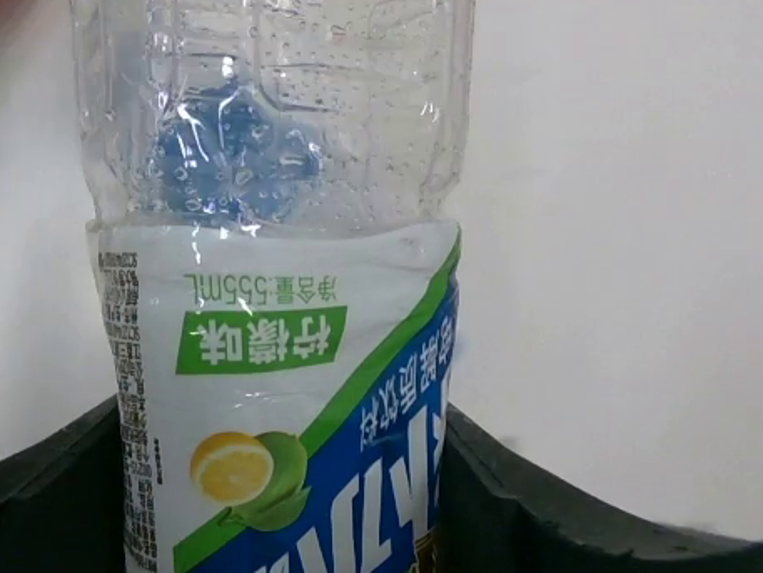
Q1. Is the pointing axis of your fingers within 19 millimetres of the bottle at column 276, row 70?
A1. Yes.

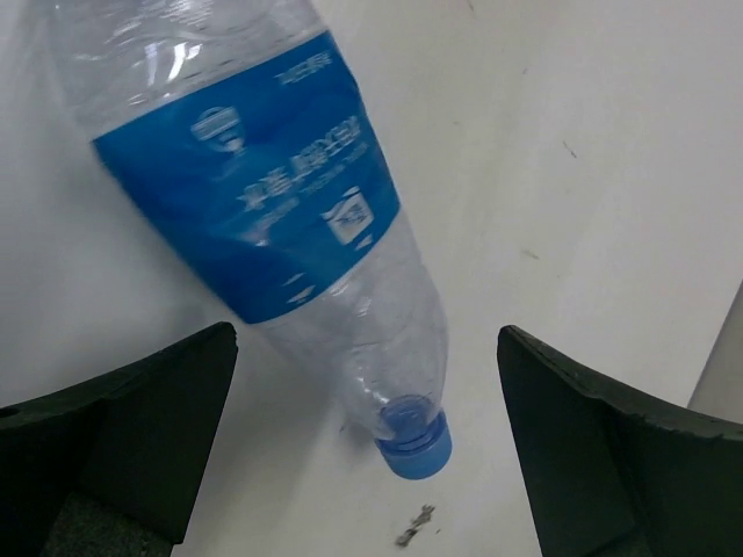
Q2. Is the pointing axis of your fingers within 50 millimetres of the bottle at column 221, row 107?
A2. No.

